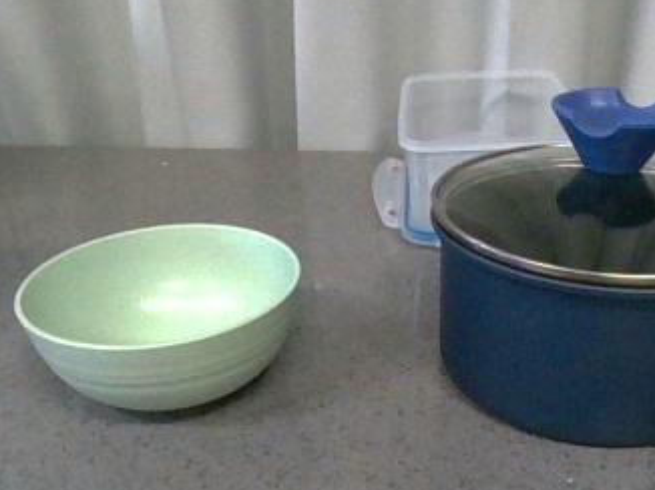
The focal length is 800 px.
Q: will need to grip the green bowl, how wide is it
Round it.
A: 12 centimetres.
Q: Can you tell how far the green bowl is from the camera? Round it.
A: 44 centimetres.
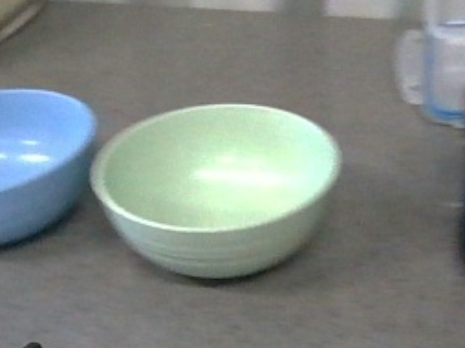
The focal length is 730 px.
Q: Can you tell how far the green bowl is from the camera? Round it.
A: 45 centimetres.
